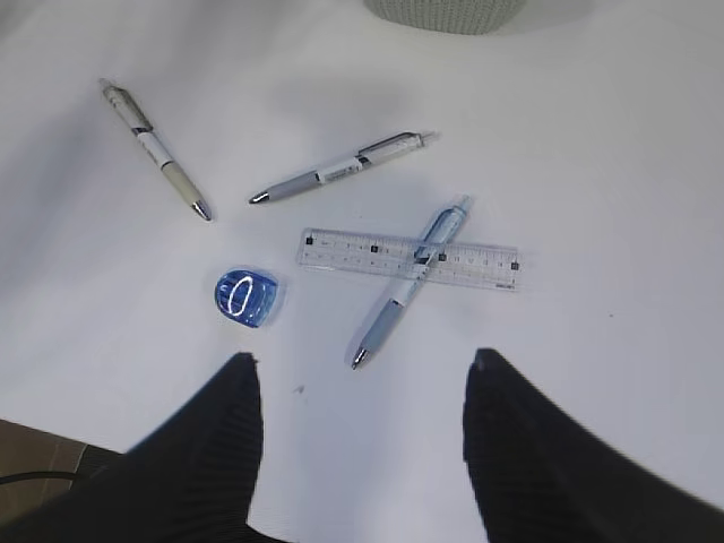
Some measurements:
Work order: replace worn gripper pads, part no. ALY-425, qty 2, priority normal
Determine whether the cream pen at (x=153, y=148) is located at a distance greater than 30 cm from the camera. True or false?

true

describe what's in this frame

A white tabletop seen from above with three click pens, a clear ruler lying across one of them, a small translucent blue object, part of a grey textured item at the top edge, and two dark gripper fingers at the bottom.

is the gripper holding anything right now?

No, the fingers are open with nothing between them.

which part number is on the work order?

ALY-425

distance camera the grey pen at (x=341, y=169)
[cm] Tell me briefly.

The depth is 41 cm.

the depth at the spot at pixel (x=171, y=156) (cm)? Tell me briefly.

Approximately 43 cm.

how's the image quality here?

It's bright enough to make things out, but a bit soft, with faint shadows on the white surface.

